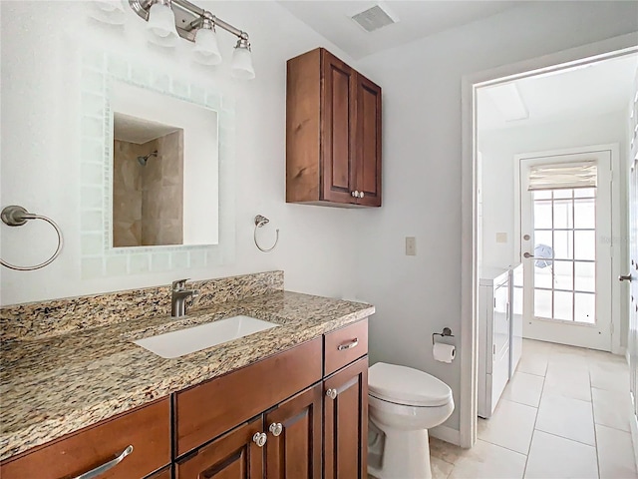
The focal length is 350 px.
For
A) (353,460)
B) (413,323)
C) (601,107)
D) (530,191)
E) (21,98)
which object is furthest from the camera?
(530,191)

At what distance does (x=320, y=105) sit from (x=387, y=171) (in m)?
0.74

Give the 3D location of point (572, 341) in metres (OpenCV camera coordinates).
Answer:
(2.70, 1.09, 3.74)

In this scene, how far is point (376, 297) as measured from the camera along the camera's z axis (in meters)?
2.38

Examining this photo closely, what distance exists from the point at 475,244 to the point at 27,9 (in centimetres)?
214

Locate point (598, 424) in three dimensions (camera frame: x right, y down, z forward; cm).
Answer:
(176, 116, 221)

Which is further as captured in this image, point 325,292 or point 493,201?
point 493,201

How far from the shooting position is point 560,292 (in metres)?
3.82

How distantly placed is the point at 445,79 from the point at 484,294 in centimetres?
135

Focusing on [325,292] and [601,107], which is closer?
[325,292]

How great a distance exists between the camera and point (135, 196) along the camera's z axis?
1320 mm

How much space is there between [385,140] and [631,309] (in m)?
1.83

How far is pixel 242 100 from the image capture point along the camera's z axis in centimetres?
170

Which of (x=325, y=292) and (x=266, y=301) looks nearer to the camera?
(x=266, y=301)

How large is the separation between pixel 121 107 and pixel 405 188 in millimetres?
1608

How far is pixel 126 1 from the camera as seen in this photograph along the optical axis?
4.16 ft

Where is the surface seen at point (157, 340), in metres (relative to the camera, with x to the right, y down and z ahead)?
(-0.53, 0.33, 1.15)

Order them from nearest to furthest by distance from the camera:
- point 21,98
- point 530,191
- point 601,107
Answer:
point 21,98, point 601,107, point 530,191

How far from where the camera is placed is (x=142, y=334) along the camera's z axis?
1.12 m

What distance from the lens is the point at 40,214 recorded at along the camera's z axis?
107 centimetres

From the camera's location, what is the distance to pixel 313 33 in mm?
2082

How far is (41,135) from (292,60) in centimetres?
125

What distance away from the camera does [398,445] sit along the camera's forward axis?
5.60ft
